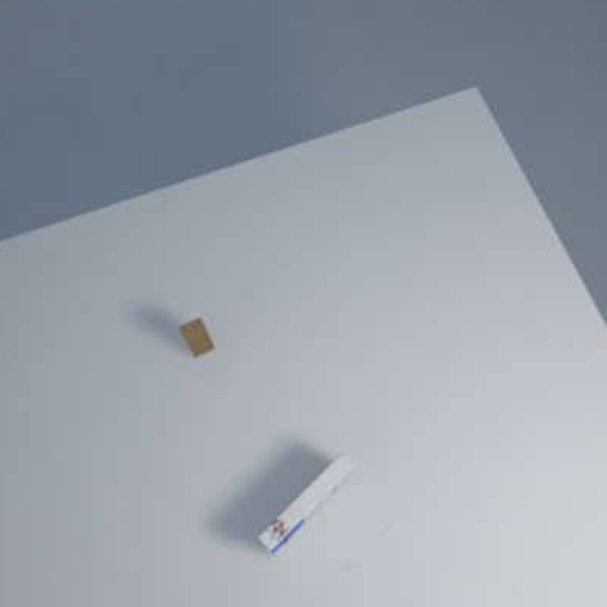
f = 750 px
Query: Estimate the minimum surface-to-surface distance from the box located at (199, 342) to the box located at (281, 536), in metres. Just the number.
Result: 0.154
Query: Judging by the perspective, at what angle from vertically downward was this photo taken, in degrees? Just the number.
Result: 23
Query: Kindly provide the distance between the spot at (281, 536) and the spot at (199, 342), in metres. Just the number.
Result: 0.183
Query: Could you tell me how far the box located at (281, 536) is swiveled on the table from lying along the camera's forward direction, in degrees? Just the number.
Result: 49
